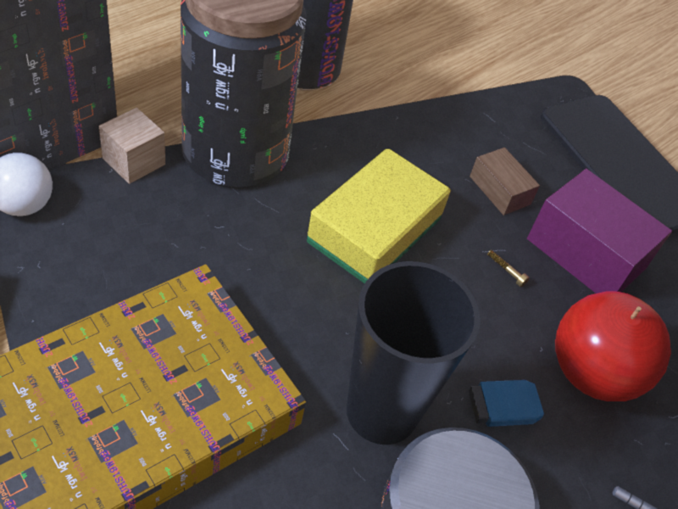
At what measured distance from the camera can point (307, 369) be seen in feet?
1.777

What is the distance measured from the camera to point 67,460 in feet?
1.487

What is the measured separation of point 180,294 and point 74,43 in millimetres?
182

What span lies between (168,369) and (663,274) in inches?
14.80

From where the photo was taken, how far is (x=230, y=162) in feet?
1.979

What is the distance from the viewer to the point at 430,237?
62.7cm

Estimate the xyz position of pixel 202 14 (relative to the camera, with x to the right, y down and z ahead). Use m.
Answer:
(-0.085, -0.148, 0.520)

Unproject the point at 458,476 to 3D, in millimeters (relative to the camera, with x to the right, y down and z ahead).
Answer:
(67, 124, 471)

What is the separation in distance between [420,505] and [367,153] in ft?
1.006

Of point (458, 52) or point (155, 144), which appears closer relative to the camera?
point (155, 144)

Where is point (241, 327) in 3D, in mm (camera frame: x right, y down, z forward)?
(-60, 45, 521)

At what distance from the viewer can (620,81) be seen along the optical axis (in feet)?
2.569

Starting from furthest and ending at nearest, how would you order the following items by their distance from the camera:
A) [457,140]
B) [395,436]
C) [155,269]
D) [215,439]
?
1. [457,140]
2. [155,269]
3. [395,436]
4. [215,439]

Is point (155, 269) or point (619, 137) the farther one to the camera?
point (619, 137)

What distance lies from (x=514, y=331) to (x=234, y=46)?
0.267 m

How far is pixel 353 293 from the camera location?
1.918 feet

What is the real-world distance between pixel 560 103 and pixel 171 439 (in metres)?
0.466

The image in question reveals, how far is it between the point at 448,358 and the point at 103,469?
19.4 centimetres

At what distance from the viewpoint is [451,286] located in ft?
1.517

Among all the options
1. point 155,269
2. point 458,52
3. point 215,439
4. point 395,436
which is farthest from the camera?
point 458,52

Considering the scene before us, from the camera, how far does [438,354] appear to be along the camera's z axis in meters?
0.492

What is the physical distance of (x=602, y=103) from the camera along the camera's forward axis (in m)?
0.741

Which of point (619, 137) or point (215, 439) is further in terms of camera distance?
point (619, 137)
